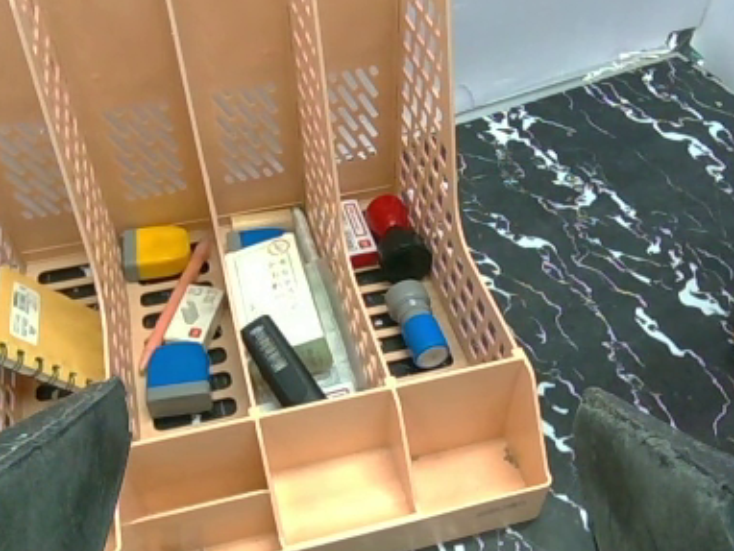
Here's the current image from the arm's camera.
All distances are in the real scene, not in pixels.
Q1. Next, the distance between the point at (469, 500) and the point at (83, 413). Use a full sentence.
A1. distance from the point at (469, 500) to the point at (83, 413) is roughly 38.3 cm

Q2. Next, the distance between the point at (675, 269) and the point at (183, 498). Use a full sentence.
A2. distance from the point at (675, 269) to the point at (183, 498) is roughly 42.5 cm

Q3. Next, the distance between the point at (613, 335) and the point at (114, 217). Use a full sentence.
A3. distance from the point at (613, 335) to the point at (114, 217) is roughly 40.2 cm

